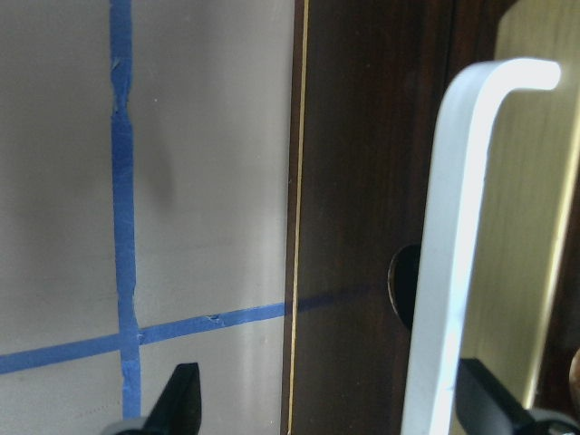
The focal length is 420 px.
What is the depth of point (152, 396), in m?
0.253
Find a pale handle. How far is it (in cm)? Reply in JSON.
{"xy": [453, 255], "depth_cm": 11.2}
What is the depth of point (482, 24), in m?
0.140
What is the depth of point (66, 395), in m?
0.228
